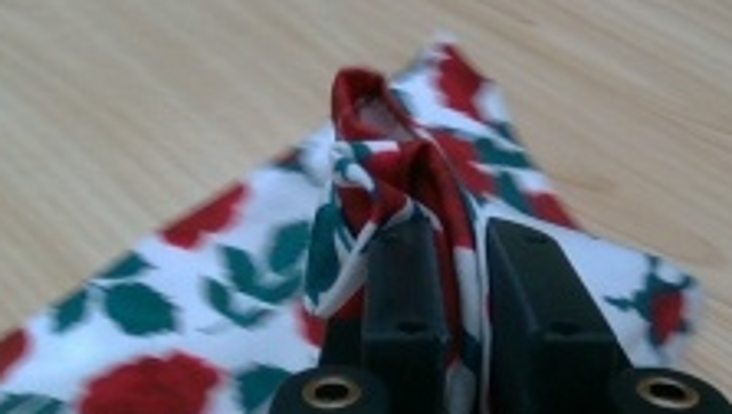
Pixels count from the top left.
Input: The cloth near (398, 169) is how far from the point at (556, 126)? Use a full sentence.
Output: In the real scene, the point at (556, 126) and the cloth near (398, 169) are separated by 146 mm, point to point.
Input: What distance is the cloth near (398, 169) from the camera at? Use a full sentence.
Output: The distance between the lens and the cloth near (398, 169) is 129 mm.
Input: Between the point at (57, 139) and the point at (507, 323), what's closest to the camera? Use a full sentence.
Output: Of the two, the point at (57, 139) and the point at (507, 323), the one nearest the camera is the point at (507, 323).
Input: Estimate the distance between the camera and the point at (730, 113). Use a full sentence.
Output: Looking through the camera, the point at (730, 113) is about 269 mm away.
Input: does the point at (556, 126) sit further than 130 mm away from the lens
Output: Yes
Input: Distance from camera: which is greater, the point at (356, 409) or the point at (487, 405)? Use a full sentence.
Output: Between the point at (356, 409) and the point at (487, 405), the more distant from the lens is the point at (487, 405).
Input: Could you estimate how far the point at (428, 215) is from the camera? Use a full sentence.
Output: The point at (428, 215) has a depth from the camera of 115 mm.
